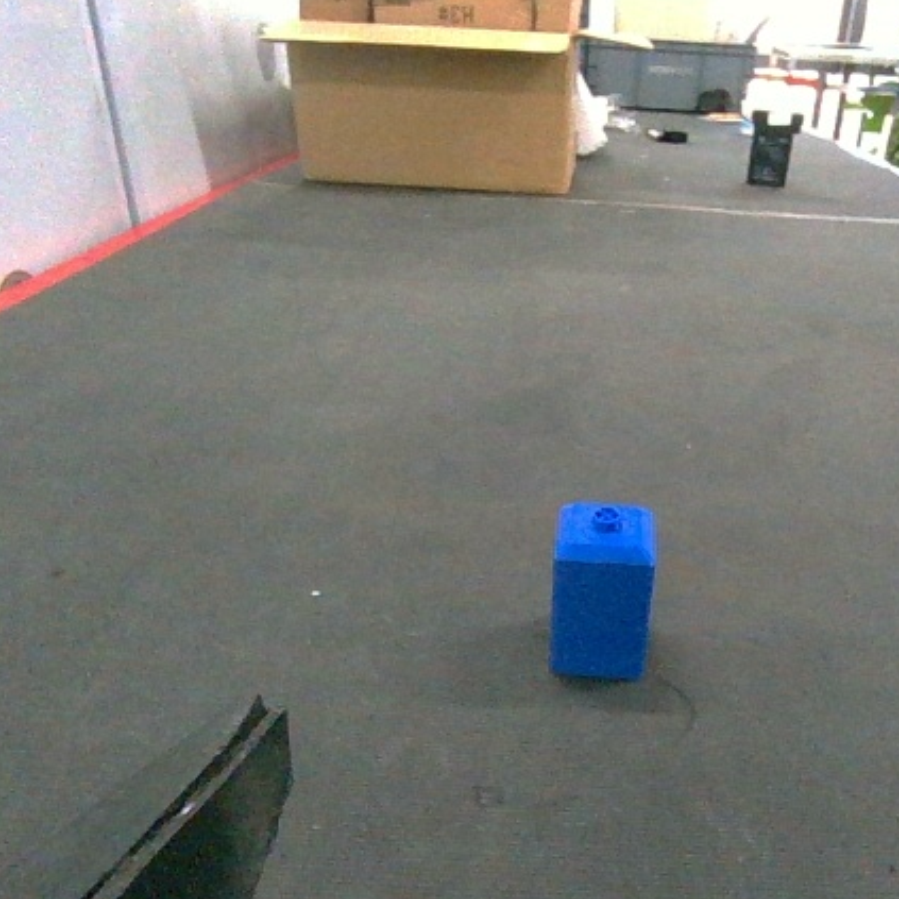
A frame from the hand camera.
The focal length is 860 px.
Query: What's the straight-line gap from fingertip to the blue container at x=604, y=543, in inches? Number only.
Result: 11.2
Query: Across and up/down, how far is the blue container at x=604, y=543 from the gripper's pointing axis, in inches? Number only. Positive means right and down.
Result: [0.3, 5.4]
